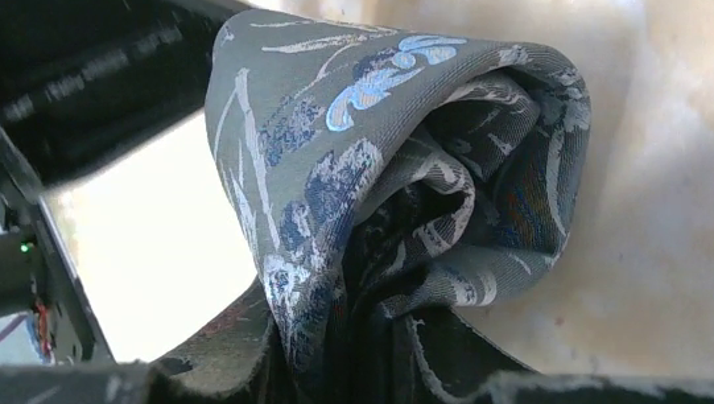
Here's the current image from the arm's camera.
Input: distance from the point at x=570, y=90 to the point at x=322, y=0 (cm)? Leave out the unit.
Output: 9.5
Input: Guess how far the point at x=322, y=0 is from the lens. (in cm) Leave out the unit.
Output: 17.2
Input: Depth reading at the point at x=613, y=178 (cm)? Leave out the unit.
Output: 11.7
